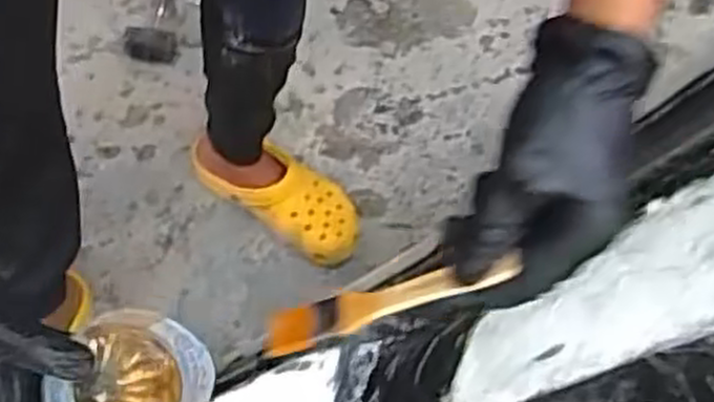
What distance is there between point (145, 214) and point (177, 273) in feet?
0.316

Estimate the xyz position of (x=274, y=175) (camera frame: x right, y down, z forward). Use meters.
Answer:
(-0.108, -0.033, 1.062)

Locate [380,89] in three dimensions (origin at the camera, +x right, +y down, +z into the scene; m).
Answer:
(0.034, -0.170, 1.262)

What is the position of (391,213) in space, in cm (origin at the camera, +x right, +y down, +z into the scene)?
(4.6, 1.8, 116.0)

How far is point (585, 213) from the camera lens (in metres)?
0.389

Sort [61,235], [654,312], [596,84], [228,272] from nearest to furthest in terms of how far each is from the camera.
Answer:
1. [596,84]
2. [654,312]
3. [61,235]
4. [228,272]

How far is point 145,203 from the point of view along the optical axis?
1126 millimetres

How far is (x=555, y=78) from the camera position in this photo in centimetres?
38.7

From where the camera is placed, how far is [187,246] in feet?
3.639

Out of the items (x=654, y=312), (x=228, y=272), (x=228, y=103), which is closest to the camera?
(x=654, y=312)

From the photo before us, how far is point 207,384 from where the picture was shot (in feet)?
1.642

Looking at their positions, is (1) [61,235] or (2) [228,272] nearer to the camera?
(1) [61,235]

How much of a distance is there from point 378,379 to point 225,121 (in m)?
0.414

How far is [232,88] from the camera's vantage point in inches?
37.17

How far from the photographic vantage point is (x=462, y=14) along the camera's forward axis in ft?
4.435

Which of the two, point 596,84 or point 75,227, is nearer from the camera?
point 596,84

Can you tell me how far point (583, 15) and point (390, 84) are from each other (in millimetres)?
884

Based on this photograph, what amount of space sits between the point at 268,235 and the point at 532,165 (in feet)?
2.544

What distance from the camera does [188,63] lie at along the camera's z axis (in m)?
1.209

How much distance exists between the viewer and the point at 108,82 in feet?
4.054

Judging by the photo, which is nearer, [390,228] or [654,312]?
[654,312]

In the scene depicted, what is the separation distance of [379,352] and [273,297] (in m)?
0.341

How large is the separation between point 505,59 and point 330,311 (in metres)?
0.956
